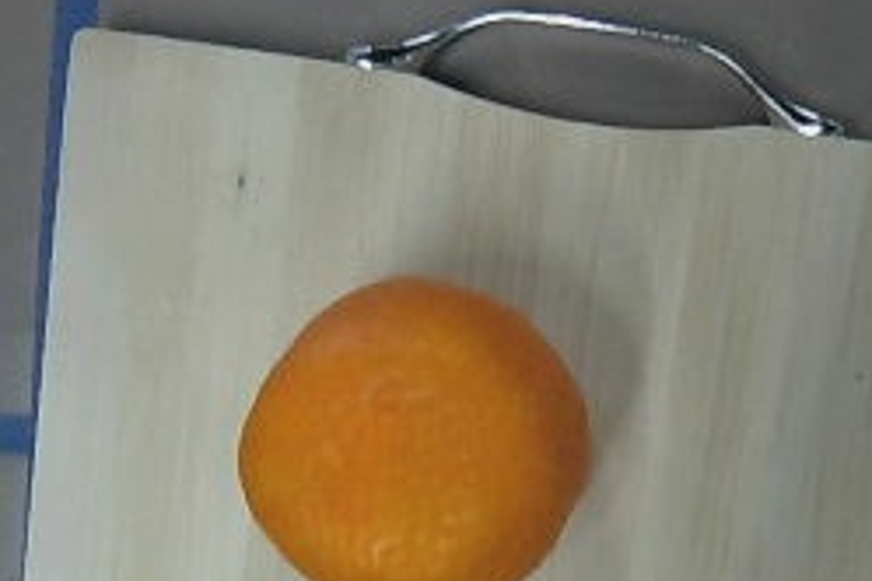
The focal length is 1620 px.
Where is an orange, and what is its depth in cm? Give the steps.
Location: (414, 442)
Edge pixels: (271, 373), (565, 520)
Span in the image = √((565 - 271)² + (520 - 373)²) = 329 px
True span ≈ 6.7 cm
Depth = focal length × true span / span in the image = 1620 × 6.7 / 329 = 33.0 cm
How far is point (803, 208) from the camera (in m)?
0.38
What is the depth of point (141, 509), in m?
0.40
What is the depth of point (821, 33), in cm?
38.5
